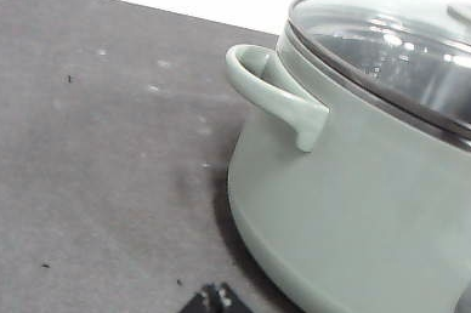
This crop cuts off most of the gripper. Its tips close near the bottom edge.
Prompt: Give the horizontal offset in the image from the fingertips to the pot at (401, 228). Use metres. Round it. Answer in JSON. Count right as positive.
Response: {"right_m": 0.08}

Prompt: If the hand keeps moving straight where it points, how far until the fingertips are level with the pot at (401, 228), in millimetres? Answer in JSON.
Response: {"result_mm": 108}

